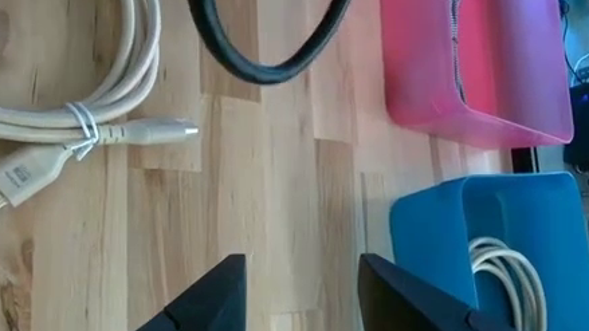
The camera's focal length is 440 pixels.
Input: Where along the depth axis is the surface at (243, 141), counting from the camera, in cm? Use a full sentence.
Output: The surface at (243, 141) sits 27.8cm from the camera.
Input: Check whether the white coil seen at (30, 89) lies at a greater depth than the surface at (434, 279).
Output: no
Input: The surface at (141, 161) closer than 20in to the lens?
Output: yes
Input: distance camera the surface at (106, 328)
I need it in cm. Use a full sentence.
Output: Relative to the camera, the surface at (106, 328) sits at a depth of 20.6cm.
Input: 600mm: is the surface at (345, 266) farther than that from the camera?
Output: no
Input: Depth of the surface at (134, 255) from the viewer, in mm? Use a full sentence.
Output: In this image, the depth of the surface at (134, 255) is roughly 222mm.
